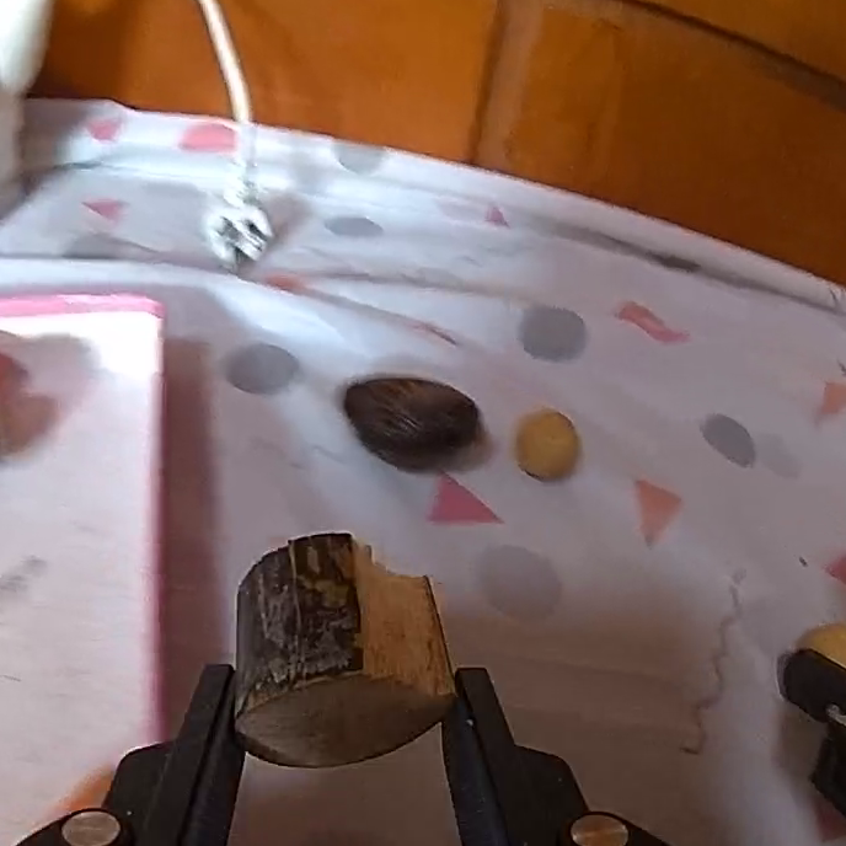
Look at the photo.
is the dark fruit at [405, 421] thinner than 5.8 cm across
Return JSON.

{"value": true}

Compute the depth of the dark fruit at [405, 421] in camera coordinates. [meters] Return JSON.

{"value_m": 0.247}

